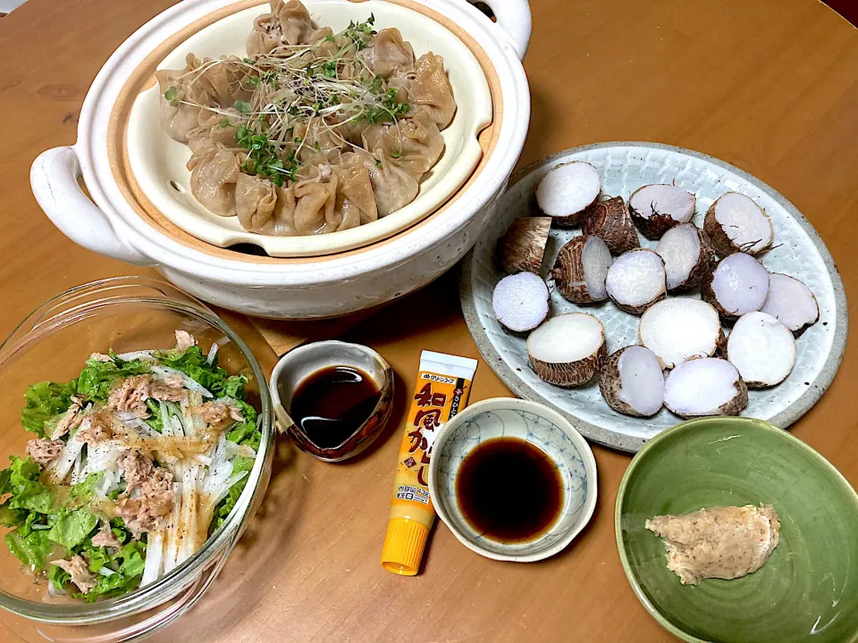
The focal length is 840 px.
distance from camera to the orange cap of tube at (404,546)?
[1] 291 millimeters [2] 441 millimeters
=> [2]
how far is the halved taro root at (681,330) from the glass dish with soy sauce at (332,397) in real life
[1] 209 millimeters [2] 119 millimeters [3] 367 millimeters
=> [1]
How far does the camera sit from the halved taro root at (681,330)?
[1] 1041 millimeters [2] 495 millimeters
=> [2]
